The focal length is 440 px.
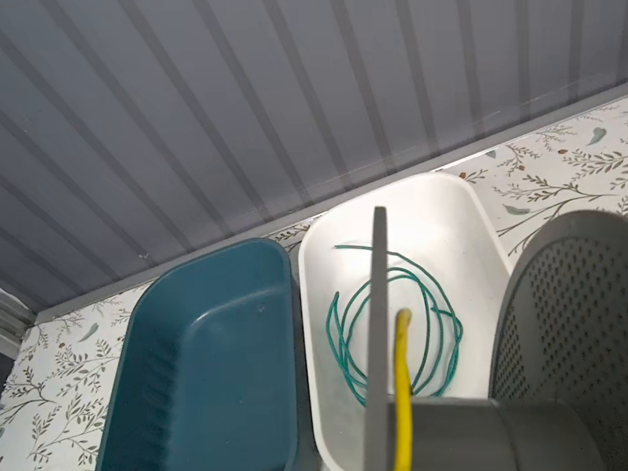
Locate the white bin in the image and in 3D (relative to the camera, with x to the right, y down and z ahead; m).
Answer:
[451, 234], at (0.135, 0.000, 0.413)

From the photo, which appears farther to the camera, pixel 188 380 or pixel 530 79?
pixel 530 79

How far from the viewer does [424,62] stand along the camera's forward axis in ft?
1.51

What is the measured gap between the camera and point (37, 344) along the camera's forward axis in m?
0.58

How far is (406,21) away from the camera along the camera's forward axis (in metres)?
0.43

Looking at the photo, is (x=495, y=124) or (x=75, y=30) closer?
(x=75, y=30)

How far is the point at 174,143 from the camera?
0.51 metres

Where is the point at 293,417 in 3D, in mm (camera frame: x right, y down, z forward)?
(-12, 118, 298)

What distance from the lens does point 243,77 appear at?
0.47 metres

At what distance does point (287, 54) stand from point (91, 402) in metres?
0.39

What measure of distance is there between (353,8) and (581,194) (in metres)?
0.27

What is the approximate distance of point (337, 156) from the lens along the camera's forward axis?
1.749 feet

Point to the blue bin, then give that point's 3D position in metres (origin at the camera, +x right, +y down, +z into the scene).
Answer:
(206,389), at (-0.099, 0.139, 0.427)

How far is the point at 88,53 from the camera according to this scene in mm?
446

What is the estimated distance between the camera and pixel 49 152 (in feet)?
1.67

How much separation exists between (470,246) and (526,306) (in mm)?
236

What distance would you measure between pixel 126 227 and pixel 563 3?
545 mm

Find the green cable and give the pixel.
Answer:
(342, 350)

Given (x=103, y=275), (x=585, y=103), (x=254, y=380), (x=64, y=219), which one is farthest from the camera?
(x=103, y=275)

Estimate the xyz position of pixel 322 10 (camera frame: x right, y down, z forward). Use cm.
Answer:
(1.2, -19.3, 42.7)
